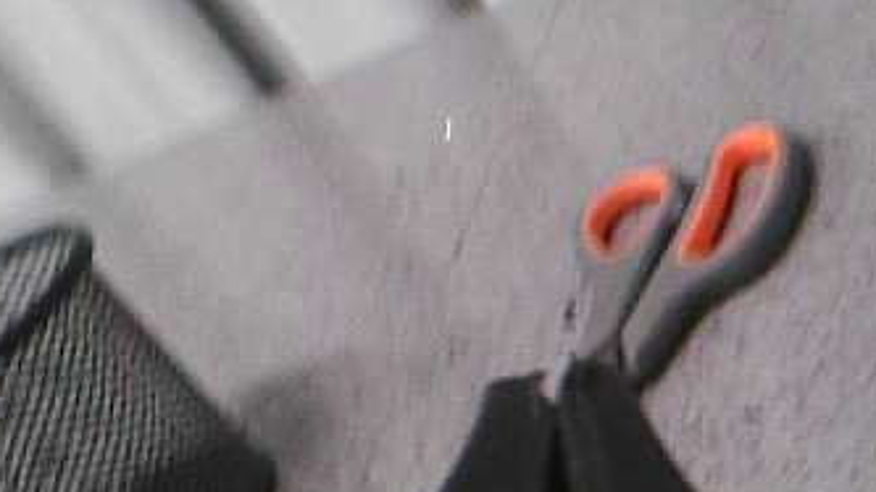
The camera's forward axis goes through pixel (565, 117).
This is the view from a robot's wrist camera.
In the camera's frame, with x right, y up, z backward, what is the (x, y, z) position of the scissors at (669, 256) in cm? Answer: 3.0, -3.9, -36.3
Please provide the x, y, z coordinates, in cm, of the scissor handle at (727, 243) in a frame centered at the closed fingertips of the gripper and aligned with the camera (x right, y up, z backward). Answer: 4.6, -0.5, -25.6
